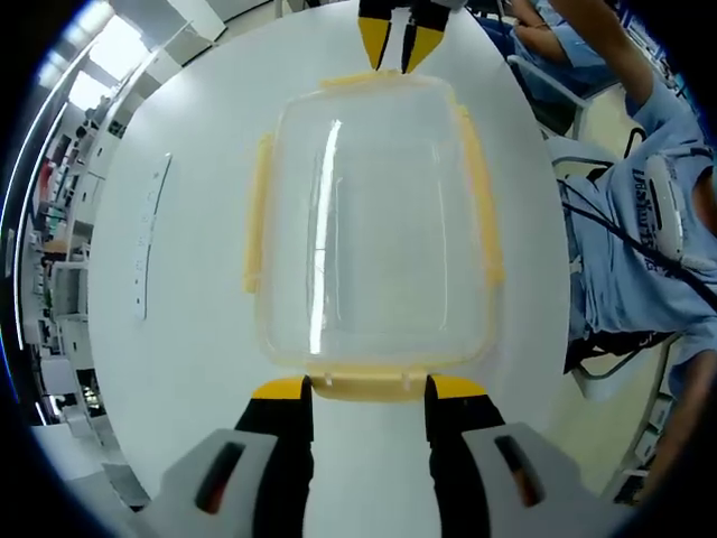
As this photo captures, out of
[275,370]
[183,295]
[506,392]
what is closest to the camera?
[506,392]

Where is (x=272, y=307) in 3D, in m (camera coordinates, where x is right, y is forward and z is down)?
(-0.089, 0.217, 0.038)

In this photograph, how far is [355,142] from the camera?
208 mm

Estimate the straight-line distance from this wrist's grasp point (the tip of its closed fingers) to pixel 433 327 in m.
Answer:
0.084

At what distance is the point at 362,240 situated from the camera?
201mm

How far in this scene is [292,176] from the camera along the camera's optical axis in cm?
21.9

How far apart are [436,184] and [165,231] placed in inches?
14.89

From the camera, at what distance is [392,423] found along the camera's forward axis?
7.36 inches

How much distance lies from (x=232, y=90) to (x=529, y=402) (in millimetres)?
609

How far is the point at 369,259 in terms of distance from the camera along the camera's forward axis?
20.1 cm

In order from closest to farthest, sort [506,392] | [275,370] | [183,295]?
[506,392]
[275,370]
[183,295]

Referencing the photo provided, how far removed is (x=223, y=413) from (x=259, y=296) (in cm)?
17.2

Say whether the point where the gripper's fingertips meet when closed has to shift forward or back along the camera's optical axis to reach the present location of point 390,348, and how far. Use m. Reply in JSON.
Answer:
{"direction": "forward", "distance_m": 0.062}

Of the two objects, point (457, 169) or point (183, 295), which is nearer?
point (457, 169)

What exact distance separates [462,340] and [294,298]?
15.5 cm

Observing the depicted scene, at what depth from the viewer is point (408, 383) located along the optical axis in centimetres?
11.0

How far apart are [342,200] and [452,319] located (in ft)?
0.461

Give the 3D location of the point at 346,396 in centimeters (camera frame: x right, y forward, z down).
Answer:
(-1.0, 11.7, 7.0)

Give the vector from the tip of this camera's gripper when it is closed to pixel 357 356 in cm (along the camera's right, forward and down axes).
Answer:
(-0.3, 6.7, 2.4)

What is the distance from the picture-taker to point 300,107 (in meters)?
0.237

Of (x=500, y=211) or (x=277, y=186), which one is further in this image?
(x=277, y=186)

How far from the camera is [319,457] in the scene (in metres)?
0.194

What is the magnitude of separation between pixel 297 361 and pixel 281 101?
0.322 metres

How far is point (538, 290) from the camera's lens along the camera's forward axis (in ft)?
0.575

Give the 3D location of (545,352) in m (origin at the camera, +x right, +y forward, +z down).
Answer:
(0.173, 0.167, 0.080)

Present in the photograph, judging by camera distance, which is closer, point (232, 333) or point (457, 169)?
point (457, 169)

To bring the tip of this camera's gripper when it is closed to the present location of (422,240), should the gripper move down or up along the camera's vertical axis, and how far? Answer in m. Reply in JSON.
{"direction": "up", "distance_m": 0.074}
